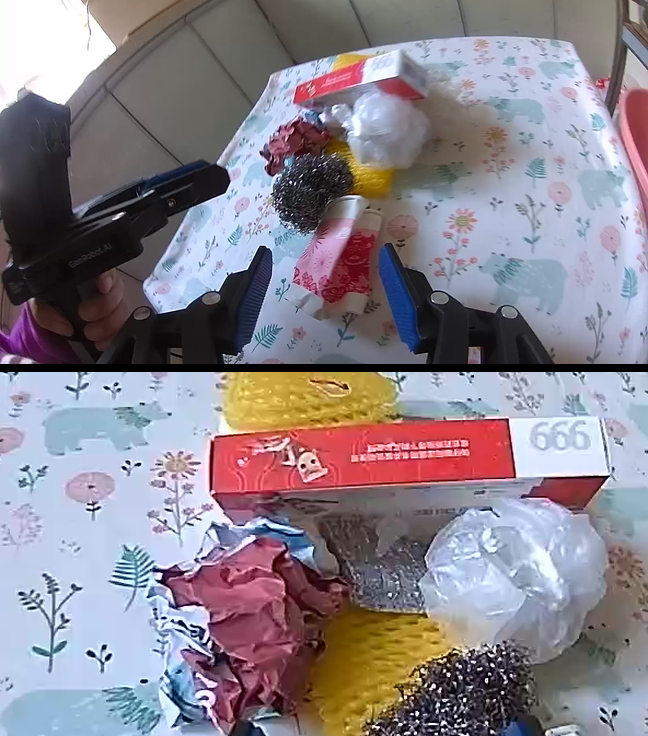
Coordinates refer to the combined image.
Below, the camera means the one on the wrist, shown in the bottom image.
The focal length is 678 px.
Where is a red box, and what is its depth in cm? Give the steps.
Location: (409, 459)
Edge pixels: (209, 473), (607, 461)
Size in pixels = sqrt((607 - 209)^2 + (473 - 461)^2) = 398 px
True size ≈ 13.6 cm
Distance = focal length * true size / size in pixels = 678 * 13.6 / 398 = 23.2 cm
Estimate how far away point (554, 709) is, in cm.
25.2
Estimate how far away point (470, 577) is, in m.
0.220
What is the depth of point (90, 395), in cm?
32.0
